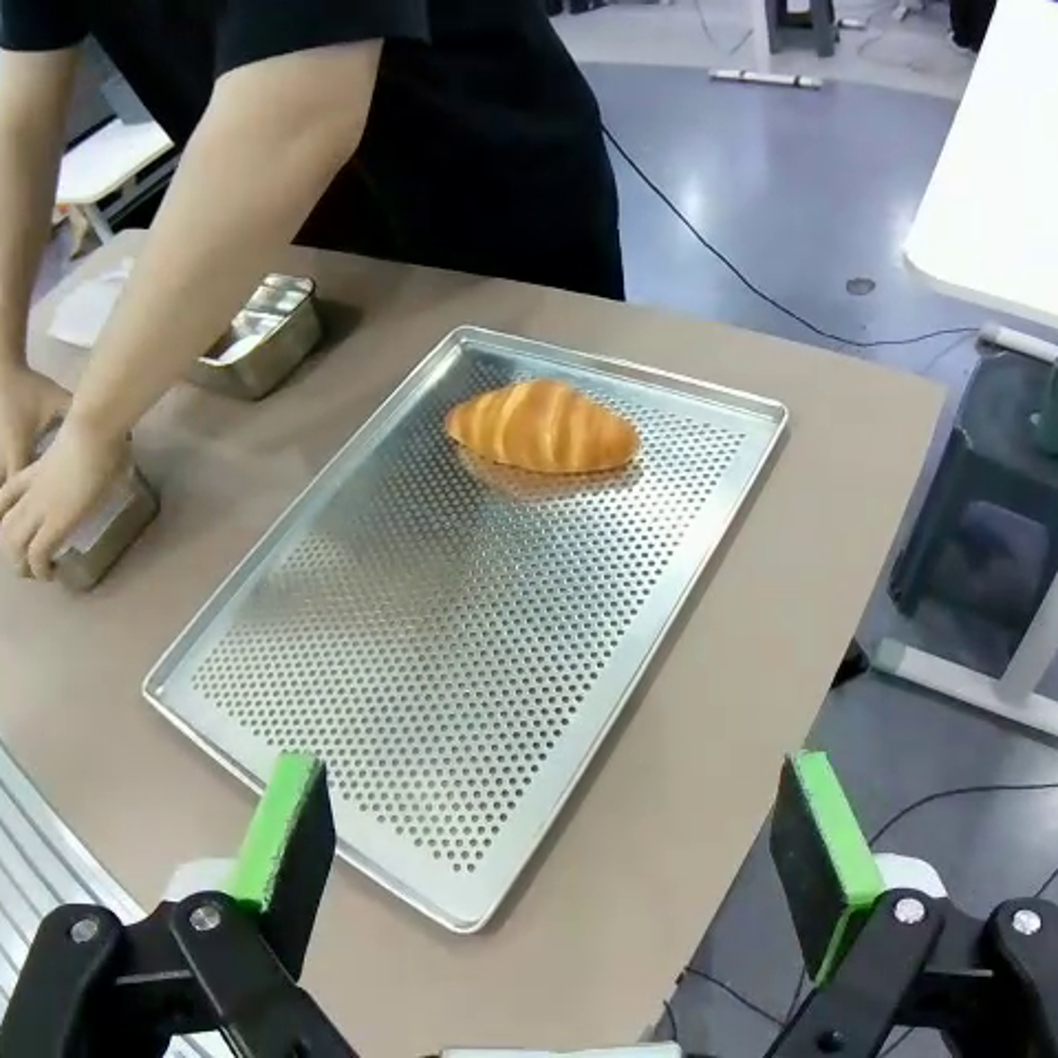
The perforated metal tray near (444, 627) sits 505 millimetres from the camera.
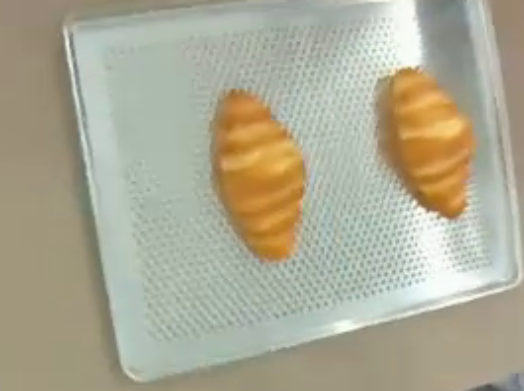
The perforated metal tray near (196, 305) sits 606 millimetres from the camera.
